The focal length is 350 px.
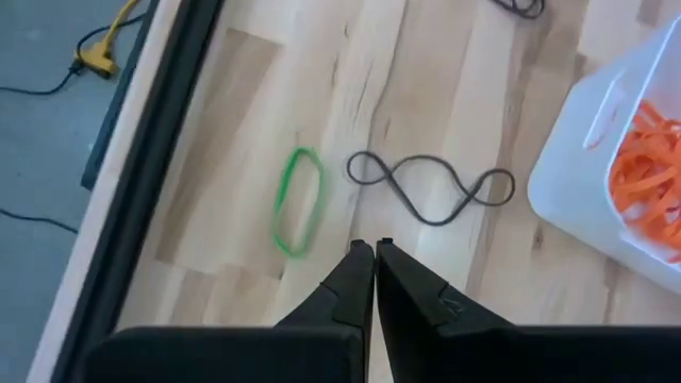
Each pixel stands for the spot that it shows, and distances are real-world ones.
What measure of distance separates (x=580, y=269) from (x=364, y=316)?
0.27 m

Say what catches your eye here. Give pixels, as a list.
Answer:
- single green band (298, 202)
- dark band (432, 190)

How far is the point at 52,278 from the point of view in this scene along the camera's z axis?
0.97m

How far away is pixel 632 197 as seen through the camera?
0.25 meters

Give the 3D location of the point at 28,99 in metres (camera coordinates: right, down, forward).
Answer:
(-0.931, -0.283, 1.008)

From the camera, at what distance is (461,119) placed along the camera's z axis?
262 mm

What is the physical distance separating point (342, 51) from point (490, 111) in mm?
122

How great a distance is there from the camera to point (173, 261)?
0.23 m

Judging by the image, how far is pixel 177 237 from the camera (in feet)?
0.77

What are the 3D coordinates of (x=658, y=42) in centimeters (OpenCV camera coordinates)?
(18.2, -8.9, 19.8)

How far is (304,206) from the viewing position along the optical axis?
0.25m

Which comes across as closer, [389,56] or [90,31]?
[389,56]

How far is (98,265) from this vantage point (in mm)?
215

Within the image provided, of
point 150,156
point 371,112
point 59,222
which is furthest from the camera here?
point 59,222

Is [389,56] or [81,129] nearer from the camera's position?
[389,56]

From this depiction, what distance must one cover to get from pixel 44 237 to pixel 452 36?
47.57 inches

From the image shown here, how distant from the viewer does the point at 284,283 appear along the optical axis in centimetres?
24.2

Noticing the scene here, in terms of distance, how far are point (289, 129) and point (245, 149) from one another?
0.04 m
